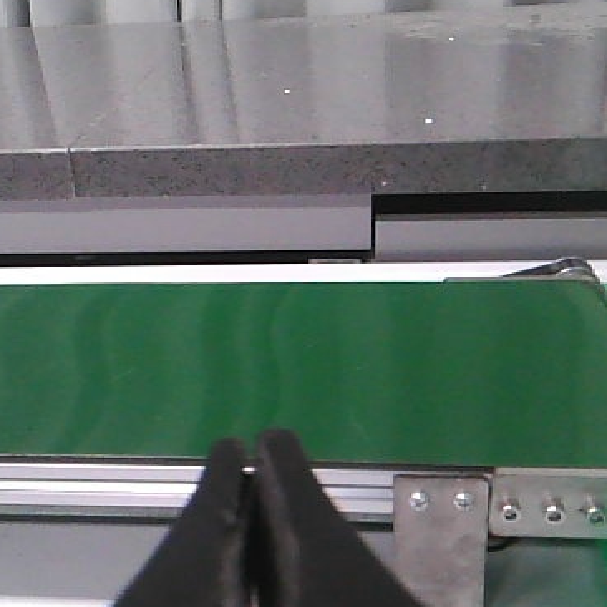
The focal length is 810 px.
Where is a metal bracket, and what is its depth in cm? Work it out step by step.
Location: (440, 508)
Edges: (395, 546), (485, 546)
Apparent size = 485 - 395 = 90 px
True size: about 3.3 cm
Distance from the camera = focal length * true size / apparent size = 810 * 3.3 / 90 = 29.7 cm
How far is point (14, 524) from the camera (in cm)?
38.7
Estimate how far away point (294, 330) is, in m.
0.40
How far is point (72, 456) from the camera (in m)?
0.32
